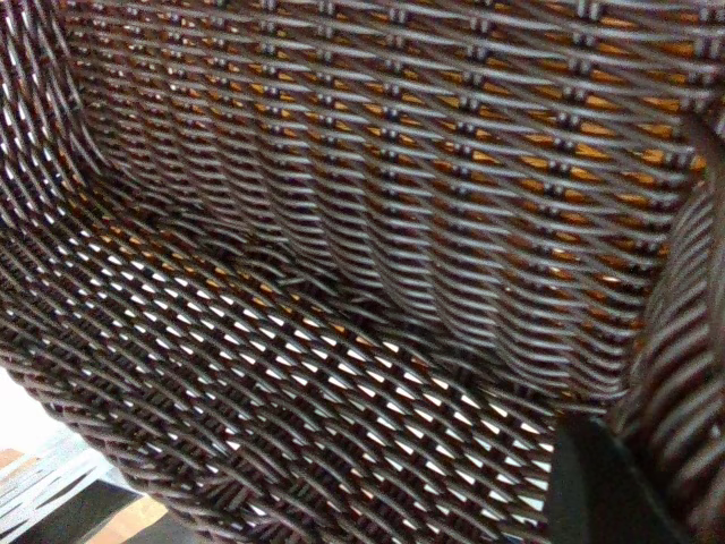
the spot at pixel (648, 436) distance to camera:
10.8 centimeters
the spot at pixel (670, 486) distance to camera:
9.8 centimeters
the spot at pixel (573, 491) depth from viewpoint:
9.9 centimeters
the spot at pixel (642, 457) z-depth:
10.7 centimeters
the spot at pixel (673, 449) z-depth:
10.2 centimeters
